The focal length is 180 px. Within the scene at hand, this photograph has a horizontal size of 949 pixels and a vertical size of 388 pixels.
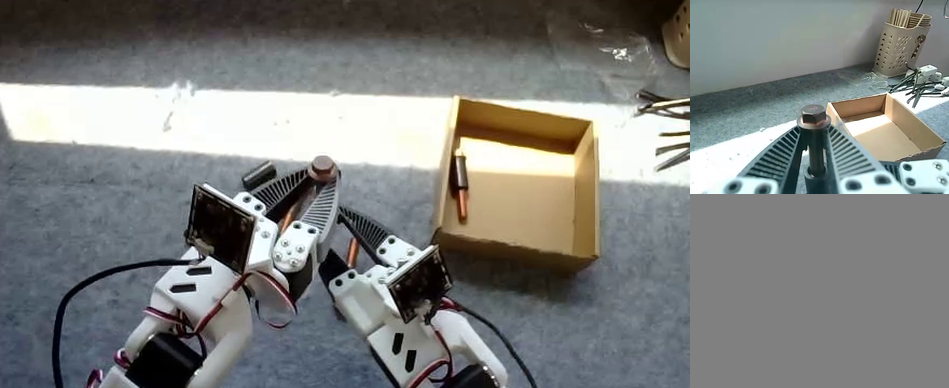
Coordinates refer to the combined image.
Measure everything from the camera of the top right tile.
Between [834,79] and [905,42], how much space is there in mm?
238

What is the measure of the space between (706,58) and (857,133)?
1.198 feet

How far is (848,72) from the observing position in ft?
1.963

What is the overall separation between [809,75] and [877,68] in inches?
9.16

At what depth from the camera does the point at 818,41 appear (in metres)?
0.522

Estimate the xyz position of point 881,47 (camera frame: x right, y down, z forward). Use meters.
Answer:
(0.195, -0.157, 0.579)

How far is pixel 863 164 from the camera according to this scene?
0.279 feet

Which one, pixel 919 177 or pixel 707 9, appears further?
pixel 707 9

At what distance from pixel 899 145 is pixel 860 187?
0.319m

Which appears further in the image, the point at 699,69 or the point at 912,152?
the point at 699,69

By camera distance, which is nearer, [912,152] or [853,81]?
[912,152]

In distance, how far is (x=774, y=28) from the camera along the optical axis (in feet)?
1.453

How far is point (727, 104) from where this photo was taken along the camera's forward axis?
41.5 cm

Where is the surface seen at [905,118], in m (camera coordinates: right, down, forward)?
(0.175, 0.044, 0.374)

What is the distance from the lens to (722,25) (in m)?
0.385

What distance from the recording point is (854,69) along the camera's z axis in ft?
2.041

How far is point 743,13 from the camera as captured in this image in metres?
0.394
